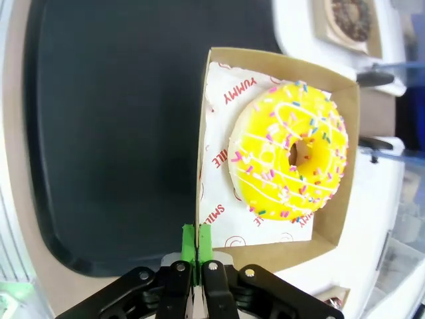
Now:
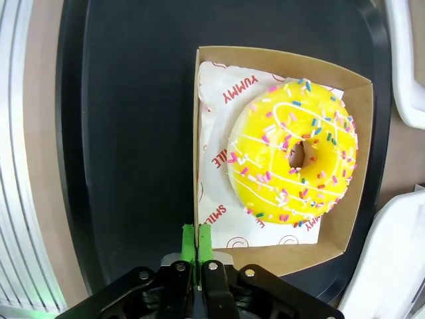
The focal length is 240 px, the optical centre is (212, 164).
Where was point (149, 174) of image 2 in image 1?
[78, 114]
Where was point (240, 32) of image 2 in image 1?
[140, 16]
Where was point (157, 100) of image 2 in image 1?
[85, 64]
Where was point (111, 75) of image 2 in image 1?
[57, 52]
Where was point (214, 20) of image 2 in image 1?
[123, 11]
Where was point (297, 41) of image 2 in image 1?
[184, 16]
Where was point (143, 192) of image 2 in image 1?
[75, 127]
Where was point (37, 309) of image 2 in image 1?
[9, 280]
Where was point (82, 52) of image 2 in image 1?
[41, 40]
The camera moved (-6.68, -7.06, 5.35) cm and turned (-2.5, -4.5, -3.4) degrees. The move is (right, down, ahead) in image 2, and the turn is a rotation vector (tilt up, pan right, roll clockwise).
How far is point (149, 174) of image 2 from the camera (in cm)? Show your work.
Match in image 1: (78, 114)
Lens distortion: too large to triangulate
Estimated depth ≈ 15.6 cm
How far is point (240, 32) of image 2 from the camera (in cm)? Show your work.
Match in image 1: (140, 16)
Lens distortion: too large to triangulate
Estimated depth ≈ 14.7 cm
